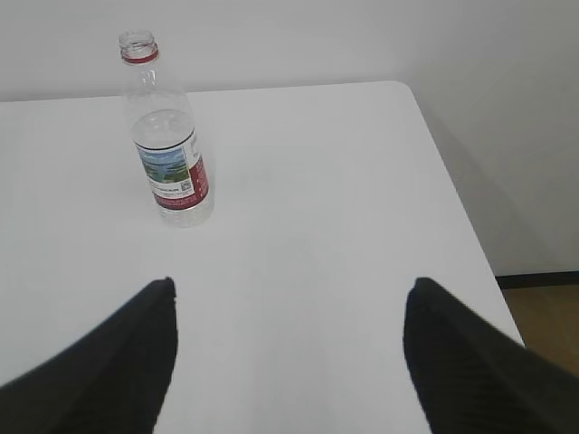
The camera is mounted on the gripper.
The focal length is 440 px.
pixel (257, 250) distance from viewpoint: 19.5 inches.
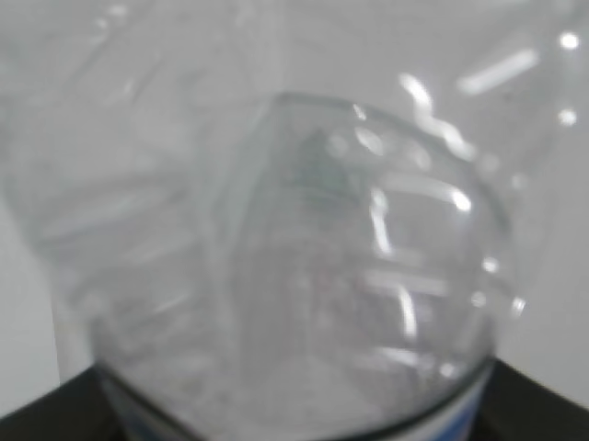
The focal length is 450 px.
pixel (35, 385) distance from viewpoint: 14.6 inches.
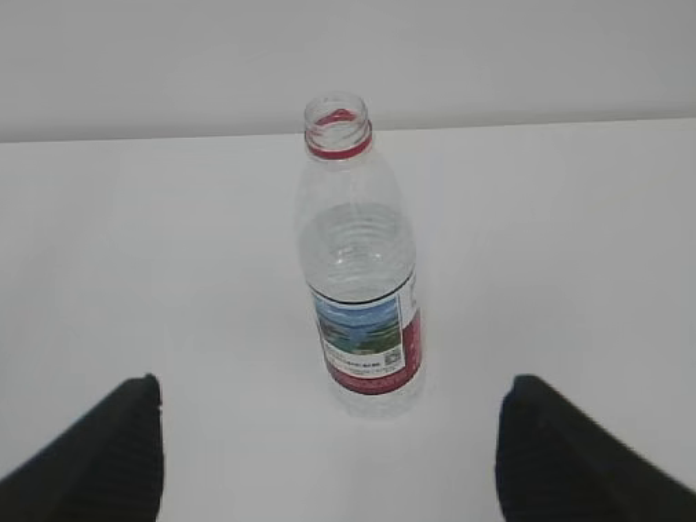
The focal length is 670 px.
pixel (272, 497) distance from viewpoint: 16.2 inches.
